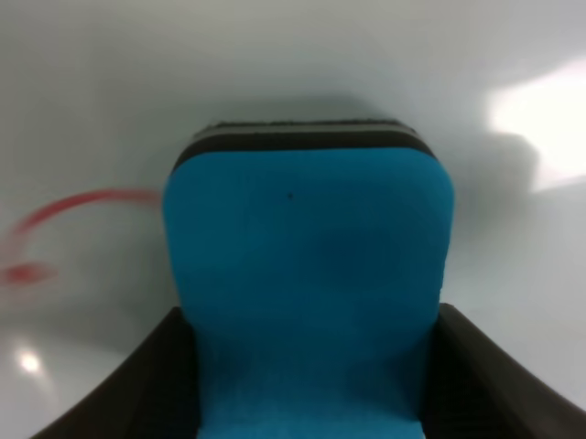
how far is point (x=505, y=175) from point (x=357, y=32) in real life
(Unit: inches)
roughly 2 in
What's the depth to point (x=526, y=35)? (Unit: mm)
roughly 117 mm
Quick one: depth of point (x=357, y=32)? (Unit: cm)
roughly 12 cm
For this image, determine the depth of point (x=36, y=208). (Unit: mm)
roughly 135 mm
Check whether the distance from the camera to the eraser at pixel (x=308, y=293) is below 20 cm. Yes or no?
yes
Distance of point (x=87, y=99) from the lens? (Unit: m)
roughly 0.12 m
